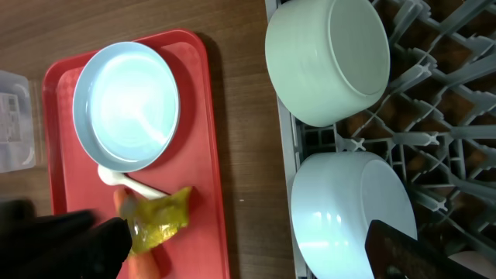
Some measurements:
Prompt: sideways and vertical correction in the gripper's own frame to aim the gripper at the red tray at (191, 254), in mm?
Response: 76 mm to the left, 219 mm down.

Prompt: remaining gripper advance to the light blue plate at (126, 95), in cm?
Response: 29.2 cm.

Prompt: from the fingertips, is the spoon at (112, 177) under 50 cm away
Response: Yes.

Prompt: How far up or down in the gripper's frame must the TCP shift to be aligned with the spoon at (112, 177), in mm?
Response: 137 mm down.

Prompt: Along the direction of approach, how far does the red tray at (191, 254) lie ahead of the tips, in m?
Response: 0.177 m.

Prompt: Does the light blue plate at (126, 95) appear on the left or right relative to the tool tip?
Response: Left.

